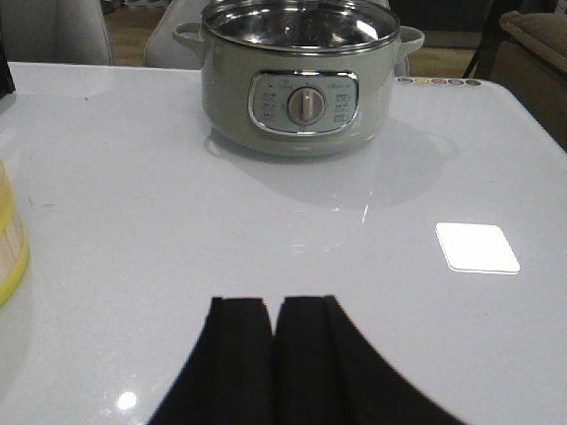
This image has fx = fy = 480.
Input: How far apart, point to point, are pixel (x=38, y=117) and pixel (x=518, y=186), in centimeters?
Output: It's about 62.7 cm.
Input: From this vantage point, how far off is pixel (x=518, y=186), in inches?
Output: Depth: 22.8 in.
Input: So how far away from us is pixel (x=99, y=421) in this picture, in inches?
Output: 12.7 in or so.
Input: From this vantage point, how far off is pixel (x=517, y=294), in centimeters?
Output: About 43.6 cm from the camera.
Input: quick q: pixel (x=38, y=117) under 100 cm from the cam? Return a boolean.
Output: true
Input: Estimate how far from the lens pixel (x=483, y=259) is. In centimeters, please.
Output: That's 47.1 cm.
